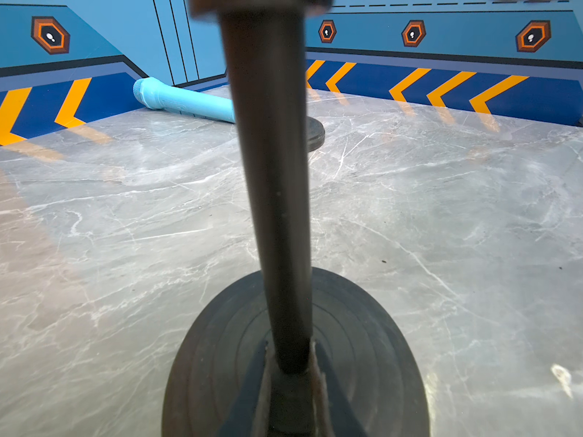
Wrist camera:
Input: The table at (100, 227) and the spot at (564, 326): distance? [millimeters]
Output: Approximately 324 millimeters.
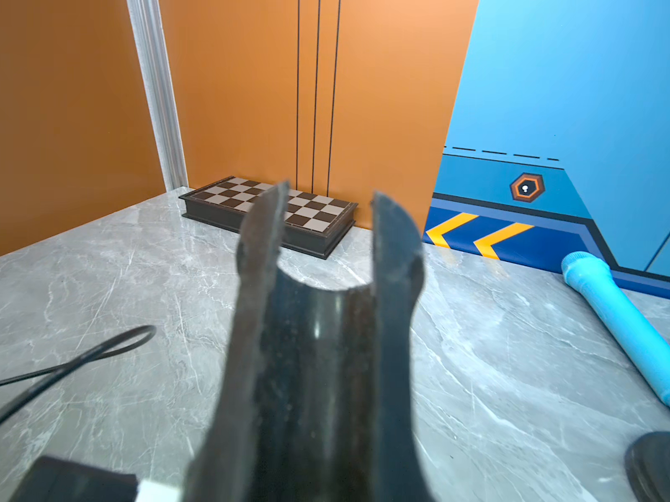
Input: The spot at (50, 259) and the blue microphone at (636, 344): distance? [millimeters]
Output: Approximately 752 millimeters.
